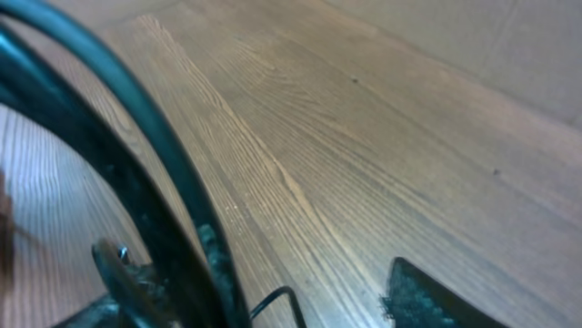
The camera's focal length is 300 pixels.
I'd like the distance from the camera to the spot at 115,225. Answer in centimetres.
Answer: ~37.8cm.
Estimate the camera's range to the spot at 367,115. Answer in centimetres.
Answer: ~46.4cm.
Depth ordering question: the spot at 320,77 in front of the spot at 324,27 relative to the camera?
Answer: Yep.
